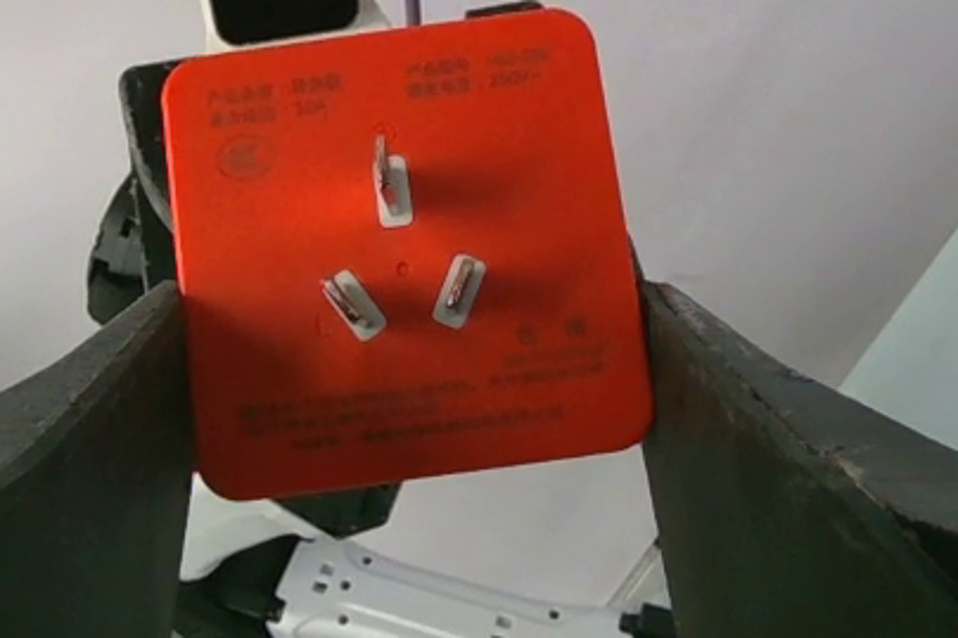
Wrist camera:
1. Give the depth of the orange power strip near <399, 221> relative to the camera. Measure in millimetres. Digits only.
133
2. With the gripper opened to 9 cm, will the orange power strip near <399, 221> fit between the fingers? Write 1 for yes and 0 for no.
1
